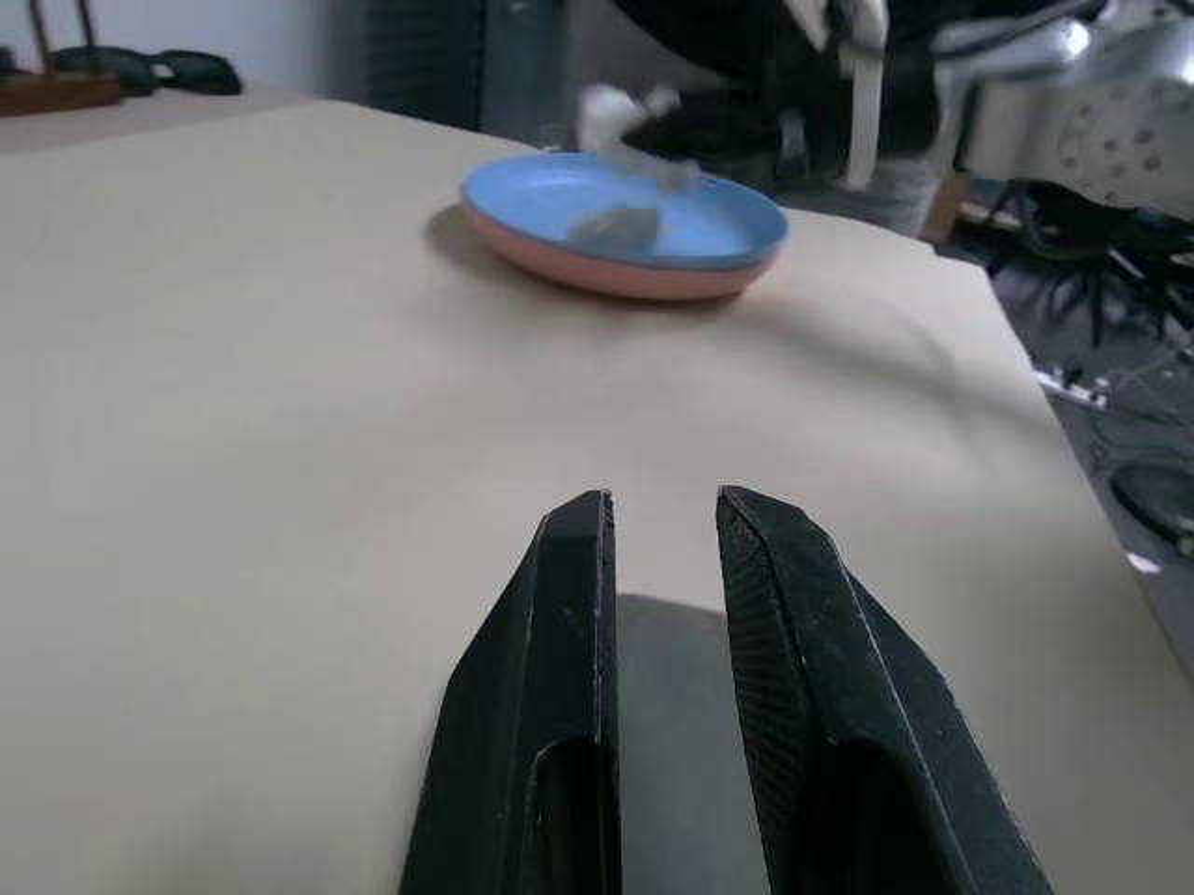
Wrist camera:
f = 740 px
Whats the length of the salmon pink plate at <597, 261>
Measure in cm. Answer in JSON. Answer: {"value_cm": 17.4}
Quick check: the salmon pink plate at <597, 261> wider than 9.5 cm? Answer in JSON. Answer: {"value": false}
